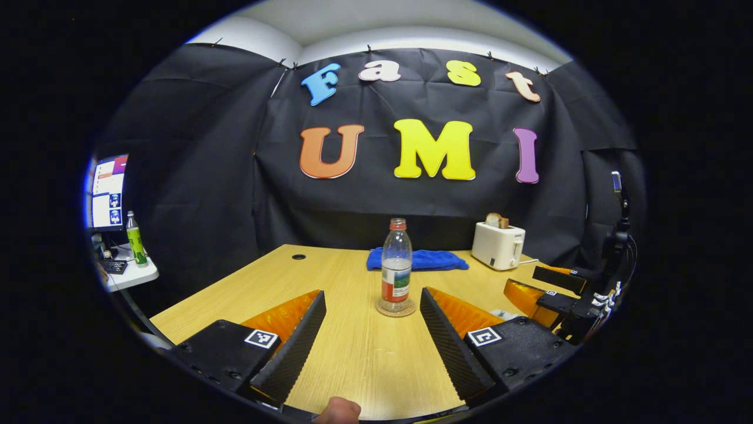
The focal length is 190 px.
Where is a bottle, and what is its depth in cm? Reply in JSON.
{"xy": [398, 249], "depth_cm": 34.1}
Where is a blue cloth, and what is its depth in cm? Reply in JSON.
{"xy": [430, 259], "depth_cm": 60.2}
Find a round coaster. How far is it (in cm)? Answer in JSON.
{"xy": [409, 310], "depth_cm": 35.5}
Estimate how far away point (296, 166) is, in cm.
79.8
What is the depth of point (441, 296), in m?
0.124
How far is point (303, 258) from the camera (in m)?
0.648
